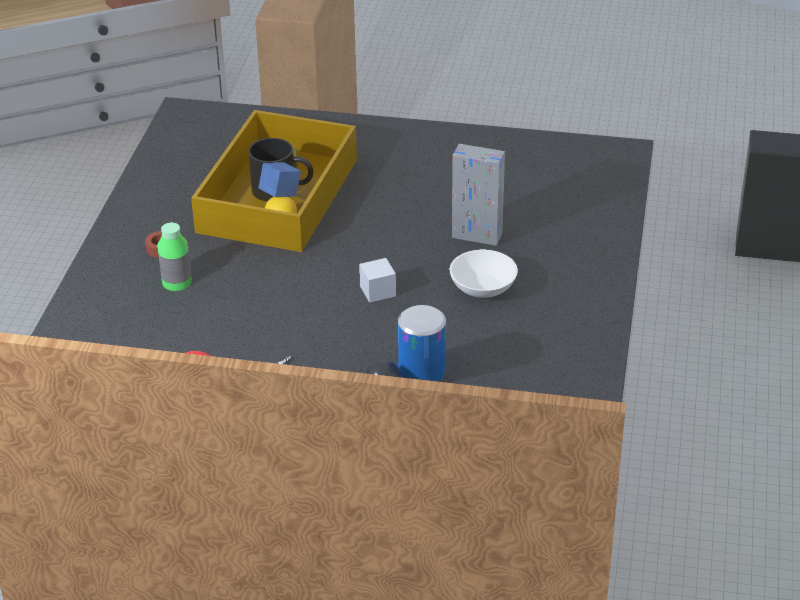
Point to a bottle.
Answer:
(174, 258)

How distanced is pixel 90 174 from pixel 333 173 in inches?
71.37

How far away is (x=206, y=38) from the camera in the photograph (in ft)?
15.62

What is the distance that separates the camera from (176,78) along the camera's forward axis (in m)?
4.80

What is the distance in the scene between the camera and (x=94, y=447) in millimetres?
2482

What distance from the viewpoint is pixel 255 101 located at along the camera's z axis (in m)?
4.92

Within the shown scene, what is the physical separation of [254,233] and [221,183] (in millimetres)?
155

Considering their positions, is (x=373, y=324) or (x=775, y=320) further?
(x=775, y=320)

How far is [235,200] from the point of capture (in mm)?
3005

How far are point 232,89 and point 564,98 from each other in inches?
38.92

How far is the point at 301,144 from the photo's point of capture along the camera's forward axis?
10.227 feet

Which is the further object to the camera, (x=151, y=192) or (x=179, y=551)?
(x=151, y=192)

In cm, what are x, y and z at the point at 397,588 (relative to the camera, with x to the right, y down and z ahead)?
(-0.4, 44.2, 255.1)

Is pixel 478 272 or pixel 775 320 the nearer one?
pixel 478 272

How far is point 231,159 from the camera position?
118.99 inches

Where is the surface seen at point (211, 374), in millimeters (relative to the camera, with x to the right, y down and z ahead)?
(-265, 105, 2346)

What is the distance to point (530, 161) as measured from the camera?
309.8 cm

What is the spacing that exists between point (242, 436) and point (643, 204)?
952mm

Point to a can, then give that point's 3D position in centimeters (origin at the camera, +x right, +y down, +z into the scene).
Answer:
(422, 343), at (3.4, 6.6, 254.5)
